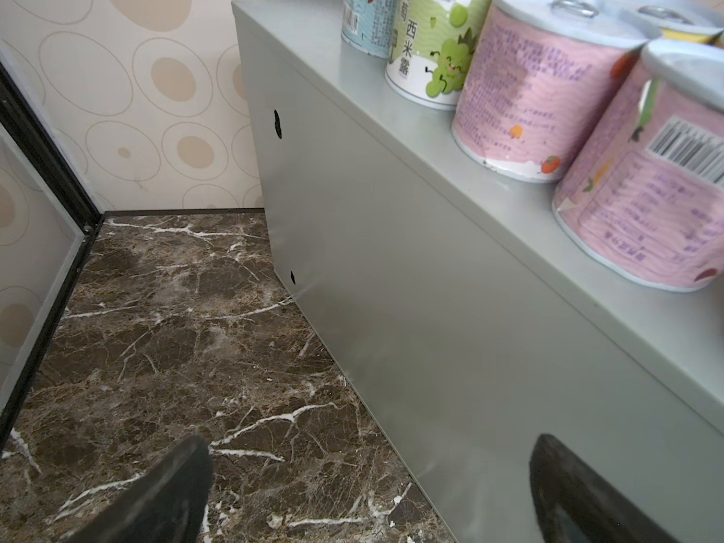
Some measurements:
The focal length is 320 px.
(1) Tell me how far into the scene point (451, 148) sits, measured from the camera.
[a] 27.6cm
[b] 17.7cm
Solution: [b]
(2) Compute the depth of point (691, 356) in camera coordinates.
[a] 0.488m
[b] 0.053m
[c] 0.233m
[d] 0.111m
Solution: [d]
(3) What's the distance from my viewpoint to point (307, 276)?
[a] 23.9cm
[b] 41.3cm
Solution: [b]
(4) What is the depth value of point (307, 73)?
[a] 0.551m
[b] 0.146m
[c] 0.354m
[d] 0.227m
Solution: [d]
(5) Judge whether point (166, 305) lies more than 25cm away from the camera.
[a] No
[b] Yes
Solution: [b]
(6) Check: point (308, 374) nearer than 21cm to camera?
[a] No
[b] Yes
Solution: [a]
